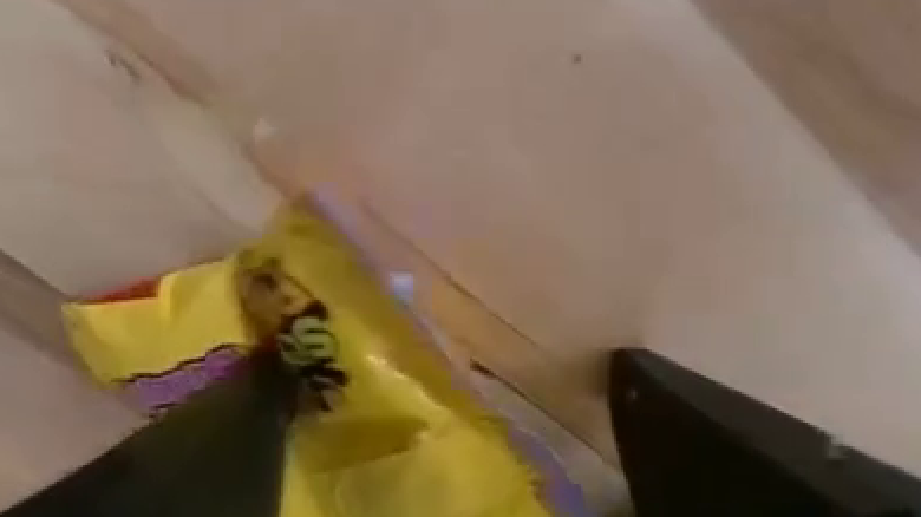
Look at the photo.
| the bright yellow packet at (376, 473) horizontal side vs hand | left |
